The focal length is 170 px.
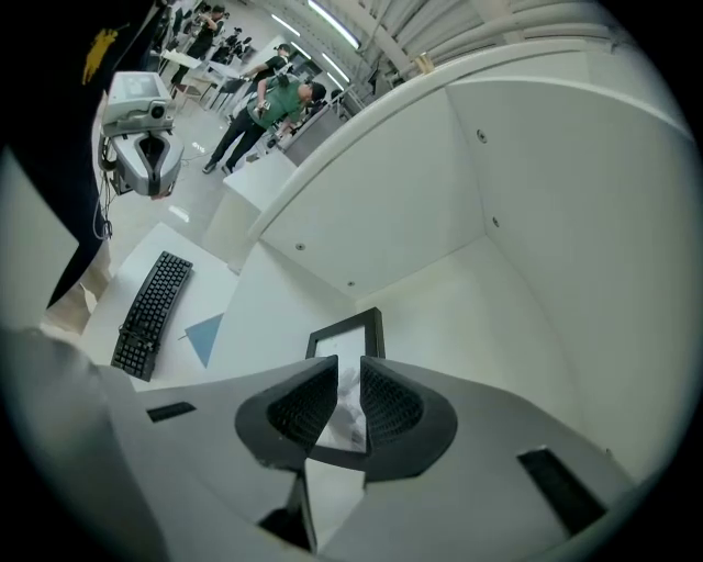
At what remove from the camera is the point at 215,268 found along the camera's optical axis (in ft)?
1.944

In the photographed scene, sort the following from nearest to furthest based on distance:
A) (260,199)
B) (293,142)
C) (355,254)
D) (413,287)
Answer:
(355,254) < (413,287) < (260,199) < (293,142)

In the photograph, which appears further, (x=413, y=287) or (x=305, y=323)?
(x=413, y=287)

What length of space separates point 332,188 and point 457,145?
6.37 inches

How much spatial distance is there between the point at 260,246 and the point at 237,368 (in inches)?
6.60

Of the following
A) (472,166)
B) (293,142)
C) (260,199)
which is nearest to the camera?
(472,166)

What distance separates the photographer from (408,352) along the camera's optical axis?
0.255m

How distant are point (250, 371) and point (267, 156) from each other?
1.979 meters

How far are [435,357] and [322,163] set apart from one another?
0.303 meters

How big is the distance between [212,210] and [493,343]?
6.903 feet

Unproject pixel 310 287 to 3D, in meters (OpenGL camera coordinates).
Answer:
(-0.069, -0.017, -0.279)

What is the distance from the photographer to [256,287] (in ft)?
0.646

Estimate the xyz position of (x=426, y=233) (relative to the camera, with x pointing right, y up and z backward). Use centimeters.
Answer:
(12.0, 7.0, -24.3)

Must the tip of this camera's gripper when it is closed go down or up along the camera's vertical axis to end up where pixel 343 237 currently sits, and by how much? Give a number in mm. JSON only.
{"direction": "up", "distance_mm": 113}

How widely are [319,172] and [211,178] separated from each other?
2125 mm

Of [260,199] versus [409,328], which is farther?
[260,199]

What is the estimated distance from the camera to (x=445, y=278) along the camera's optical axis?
0.268 metres

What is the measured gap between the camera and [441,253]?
0.904 feet

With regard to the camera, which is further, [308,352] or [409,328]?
[409,328]

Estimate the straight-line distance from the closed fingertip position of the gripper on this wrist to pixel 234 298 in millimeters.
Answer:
144

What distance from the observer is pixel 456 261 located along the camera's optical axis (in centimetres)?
26.5

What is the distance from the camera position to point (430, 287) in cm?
28.2

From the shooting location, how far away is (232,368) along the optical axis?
13.2 cm

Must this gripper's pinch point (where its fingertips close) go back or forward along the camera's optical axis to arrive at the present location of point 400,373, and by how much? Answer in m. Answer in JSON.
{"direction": "back", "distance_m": 0.027}

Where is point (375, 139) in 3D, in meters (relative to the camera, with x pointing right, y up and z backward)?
(0.027, 0.150, -0.149)

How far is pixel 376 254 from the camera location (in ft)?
0.894

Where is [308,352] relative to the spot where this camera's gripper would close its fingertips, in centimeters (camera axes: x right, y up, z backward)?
(-5.2, -5.2, -10.6)
